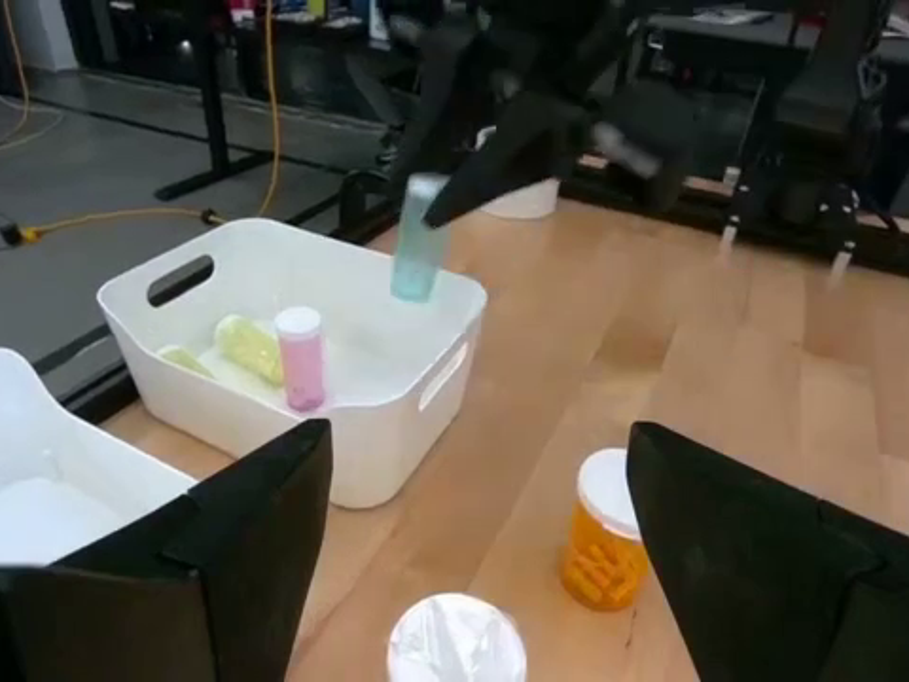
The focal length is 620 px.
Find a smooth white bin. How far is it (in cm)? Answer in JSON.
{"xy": [402, 343], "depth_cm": 41.5}
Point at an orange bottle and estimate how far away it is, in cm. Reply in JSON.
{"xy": [603, 567], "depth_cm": 26.6}
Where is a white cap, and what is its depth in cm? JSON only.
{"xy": [603, 489], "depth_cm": 25.6}
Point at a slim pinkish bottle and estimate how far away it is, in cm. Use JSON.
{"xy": [300, 324], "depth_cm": 34.5}
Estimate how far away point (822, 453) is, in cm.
37.9
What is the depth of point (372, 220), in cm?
59.7
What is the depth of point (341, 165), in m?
3.199
